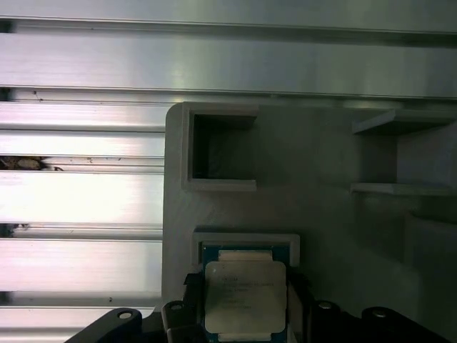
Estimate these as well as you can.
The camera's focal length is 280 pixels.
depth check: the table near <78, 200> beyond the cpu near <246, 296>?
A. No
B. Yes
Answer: B
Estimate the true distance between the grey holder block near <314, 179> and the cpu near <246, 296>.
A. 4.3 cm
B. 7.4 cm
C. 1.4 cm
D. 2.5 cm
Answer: B
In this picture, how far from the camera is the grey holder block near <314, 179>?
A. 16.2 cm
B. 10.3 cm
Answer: A
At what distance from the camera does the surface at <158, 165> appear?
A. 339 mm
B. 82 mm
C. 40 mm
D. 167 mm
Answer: D
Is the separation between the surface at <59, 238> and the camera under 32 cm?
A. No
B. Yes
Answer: B
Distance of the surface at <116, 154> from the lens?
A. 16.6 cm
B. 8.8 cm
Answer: A
